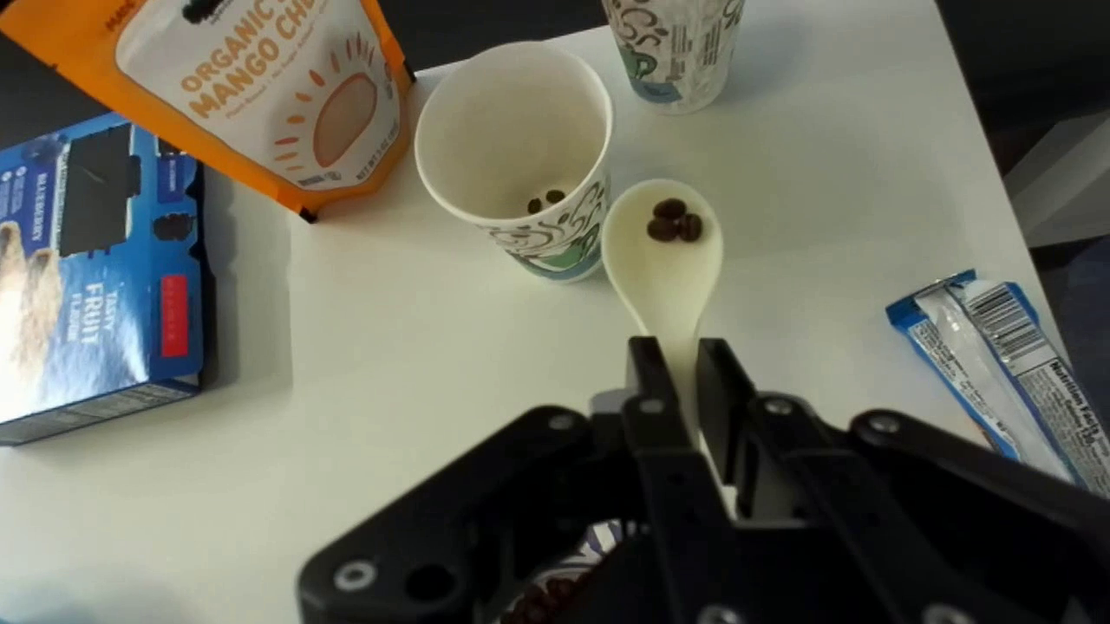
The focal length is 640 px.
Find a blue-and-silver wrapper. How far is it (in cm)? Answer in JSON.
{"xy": [1010, 373], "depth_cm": 28.1}
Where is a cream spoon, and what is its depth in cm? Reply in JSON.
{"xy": [664, 287], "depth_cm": 19.0}
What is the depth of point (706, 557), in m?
0.078
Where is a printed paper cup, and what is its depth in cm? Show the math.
Pixel: (569, 234)
Endpoints: (414, 151), (608, 165)
Apparent size = √((608 - 414)² + (165 - 151)²) = 195 px
True size ≈ 8.5 cm
Distance = focal length × true size / apparent size = 640 × 8.5 / 195 = 27.9 cm
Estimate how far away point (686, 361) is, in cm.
17.2
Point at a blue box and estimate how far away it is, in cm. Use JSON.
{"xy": [122, 287], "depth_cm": 37.8}
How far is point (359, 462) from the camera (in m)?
0.362
